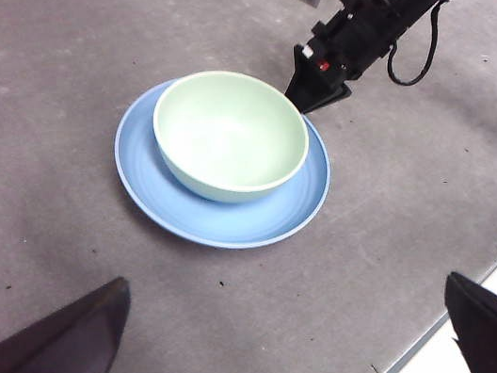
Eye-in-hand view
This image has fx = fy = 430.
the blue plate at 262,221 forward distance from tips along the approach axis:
28cm
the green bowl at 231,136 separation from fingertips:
36cm
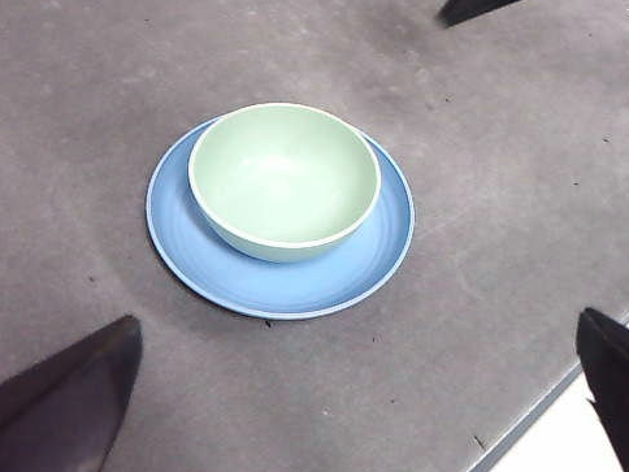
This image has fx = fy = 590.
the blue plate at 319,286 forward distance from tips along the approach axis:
27cm
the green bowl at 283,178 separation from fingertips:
37cm
